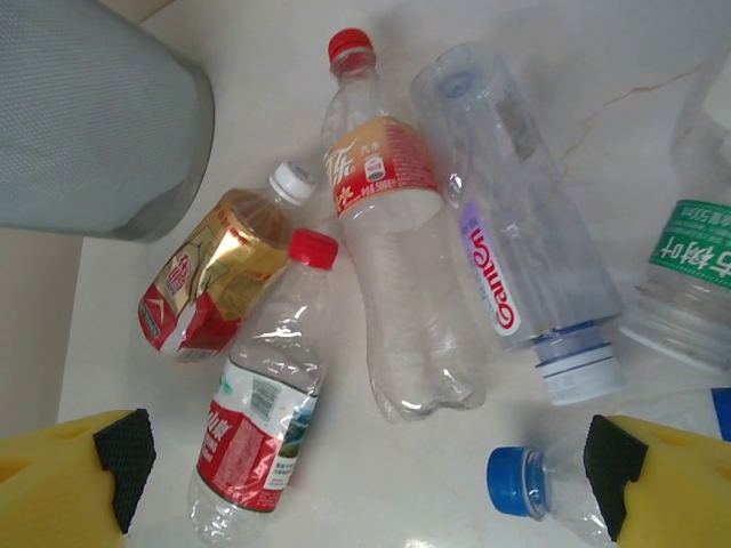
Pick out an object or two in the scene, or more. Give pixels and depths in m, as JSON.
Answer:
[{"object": "bottles", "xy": [394, 284], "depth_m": 0.241}]

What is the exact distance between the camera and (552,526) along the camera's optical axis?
0.717 ft

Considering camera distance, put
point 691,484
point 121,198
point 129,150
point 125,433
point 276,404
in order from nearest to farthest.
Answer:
point 691,484 < point 125,433 < point 276,404 < point 129,150 < point 121,198

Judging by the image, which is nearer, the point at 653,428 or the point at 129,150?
the point at 653,428

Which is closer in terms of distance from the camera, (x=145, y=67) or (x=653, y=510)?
(x=653, y=510)

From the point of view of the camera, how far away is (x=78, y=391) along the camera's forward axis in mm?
564

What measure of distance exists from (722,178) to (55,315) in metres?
0.775

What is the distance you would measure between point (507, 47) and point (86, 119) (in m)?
0.317

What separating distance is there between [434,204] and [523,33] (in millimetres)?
117

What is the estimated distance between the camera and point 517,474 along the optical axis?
199mm

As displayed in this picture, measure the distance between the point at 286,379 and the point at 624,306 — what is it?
206 millimetres

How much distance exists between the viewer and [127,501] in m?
0.087

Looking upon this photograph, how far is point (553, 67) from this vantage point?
248 millimetres

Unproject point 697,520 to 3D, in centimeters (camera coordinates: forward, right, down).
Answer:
(6.5, 4.8, 3.6)

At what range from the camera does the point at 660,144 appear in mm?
212

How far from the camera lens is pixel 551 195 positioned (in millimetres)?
210

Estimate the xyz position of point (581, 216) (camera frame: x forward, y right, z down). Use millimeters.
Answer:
(229, 112, -30)

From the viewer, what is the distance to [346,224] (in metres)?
0.251
